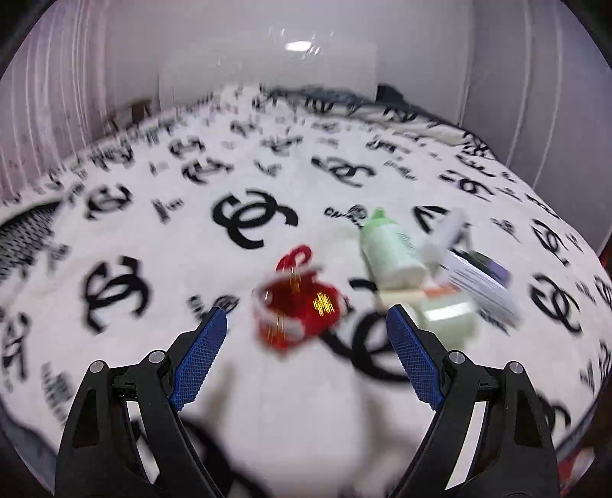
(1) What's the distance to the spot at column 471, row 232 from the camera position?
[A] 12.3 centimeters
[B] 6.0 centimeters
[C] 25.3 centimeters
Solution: C
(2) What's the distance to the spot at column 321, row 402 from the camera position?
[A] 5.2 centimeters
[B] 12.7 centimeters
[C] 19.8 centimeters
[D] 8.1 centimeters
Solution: B
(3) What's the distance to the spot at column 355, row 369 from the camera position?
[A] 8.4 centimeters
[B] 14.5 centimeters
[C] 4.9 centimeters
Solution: B
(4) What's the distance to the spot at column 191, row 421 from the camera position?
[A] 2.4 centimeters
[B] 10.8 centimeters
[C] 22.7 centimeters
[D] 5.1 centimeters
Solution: B
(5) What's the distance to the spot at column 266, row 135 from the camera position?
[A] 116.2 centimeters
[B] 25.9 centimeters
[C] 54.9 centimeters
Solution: C
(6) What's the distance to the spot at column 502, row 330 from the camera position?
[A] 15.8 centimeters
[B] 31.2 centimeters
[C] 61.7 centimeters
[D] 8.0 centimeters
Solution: A
